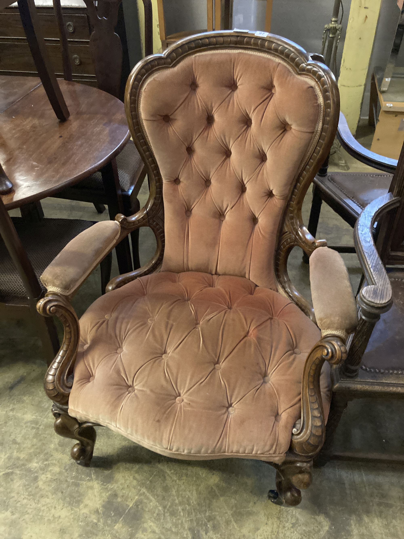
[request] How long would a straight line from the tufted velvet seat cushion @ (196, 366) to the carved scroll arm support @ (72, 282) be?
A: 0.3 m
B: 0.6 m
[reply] A
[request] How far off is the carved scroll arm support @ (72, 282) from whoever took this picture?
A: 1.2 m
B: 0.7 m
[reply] A
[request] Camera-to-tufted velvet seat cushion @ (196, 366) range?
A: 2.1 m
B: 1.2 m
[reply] B
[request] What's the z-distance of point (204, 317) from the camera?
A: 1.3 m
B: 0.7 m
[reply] A
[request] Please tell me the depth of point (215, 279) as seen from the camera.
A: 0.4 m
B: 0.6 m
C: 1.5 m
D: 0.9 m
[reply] C
